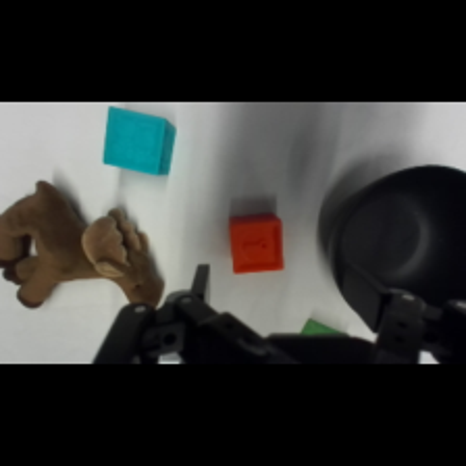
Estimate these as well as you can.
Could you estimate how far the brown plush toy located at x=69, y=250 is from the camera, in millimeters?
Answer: 288 millimeters
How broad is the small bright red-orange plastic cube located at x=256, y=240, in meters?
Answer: 0.054 meters
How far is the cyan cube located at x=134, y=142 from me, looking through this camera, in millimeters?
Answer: 258 millimeters
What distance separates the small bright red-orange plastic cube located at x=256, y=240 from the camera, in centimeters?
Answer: 27.3 centimeters
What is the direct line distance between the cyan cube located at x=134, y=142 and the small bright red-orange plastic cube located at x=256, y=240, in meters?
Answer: 0.163 meters
